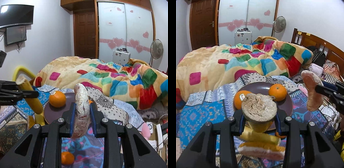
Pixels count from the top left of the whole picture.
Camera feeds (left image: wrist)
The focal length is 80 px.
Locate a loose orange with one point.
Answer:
[67,158]

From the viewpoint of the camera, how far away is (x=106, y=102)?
0.329 m

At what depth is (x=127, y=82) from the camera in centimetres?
52.5

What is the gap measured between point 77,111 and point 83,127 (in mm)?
25

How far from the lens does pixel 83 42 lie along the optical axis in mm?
2405

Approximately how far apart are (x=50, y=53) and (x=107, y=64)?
1398mm

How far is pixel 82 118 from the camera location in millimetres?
99

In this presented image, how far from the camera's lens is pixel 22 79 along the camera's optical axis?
0.475 ft

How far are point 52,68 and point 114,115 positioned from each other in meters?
0.675

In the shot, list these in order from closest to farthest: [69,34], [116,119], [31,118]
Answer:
[31,118], [116,119], [69,34]

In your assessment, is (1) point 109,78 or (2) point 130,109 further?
(1) point 109,78

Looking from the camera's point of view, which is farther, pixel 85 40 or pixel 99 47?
pixel 85 40

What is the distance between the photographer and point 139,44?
54.88 inches

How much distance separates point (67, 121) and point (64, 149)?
158 mm

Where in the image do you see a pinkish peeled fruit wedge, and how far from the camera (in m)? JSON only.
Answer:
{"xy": [82, 110], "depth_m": 0.103}

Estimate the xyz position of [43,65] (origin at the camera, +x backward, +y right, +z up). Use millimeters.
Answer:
(-1553, -886, 412)

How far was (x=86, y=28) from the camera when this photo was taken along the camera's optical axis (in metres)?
2.124

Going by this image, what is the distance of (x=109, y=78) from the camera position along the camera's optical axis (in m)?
0.564

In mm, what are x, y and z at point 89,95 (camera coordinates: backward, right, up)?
(-419, 28, -63)

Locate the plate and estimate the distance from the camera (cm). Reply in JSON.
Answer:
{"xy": [53, 114], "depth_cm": 26.0}
